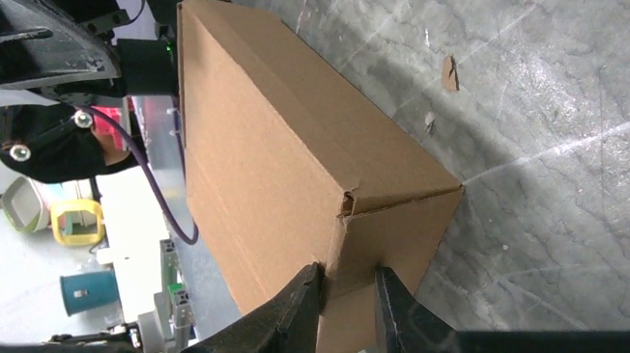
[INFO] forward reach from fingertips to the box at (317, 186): 15 millimeters
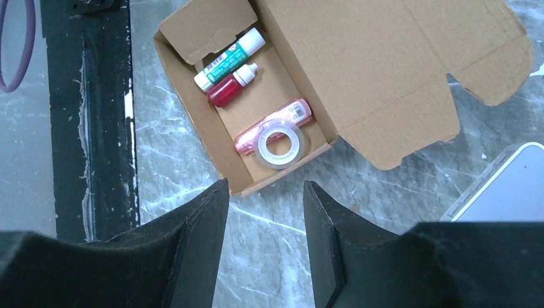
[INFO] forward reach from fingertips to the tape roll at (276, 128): 109 millimeters
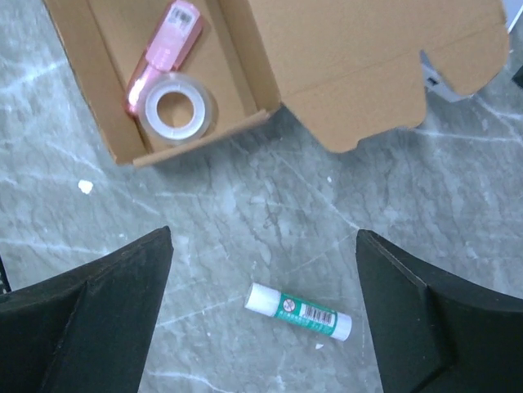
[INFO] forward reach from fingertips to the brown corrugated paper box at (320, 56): 118 millimeters
